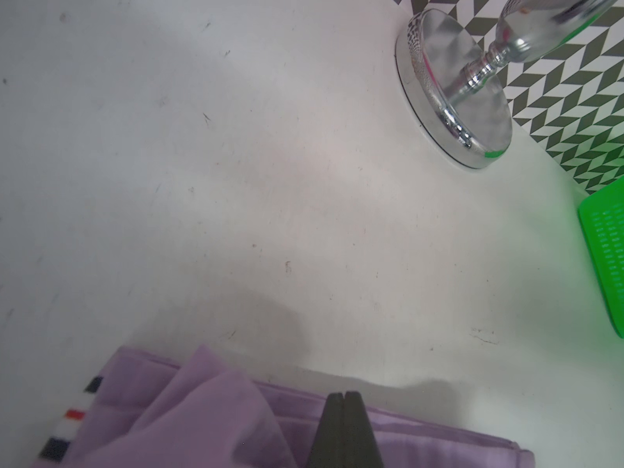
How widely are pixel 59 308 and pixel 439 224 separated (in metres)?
0.217

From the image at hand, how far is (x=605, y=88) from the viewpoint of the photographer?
314 mm

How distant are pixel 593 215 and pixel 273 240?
490mm

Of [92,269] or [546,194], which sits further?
[546,194]

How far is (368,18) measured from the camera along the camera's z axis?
237 millimetres

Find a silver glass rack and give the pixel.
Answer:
[456, 93]

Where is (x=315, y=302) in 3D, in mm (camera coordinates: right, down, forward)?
(2, 32, 130)

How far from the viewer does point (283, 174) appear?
145 mm

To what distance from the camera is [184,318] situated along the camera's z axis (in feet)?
0.334

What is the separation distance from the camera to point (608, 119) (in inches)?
13.61

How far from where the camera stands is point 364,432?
0.068 m

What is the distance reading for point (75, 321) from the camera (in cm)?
8.8

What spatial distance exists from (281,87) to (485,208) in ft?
0.693

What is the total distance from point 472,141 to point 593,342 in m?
0.272

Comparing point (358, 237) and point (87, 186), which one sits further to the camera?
point (358, 237)

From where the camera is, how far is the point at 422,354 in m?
0.153

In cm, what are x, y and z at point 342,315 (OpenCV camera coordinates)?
(1.6, 4.0, 13.5)

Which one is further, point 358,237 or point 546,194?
point 546,194
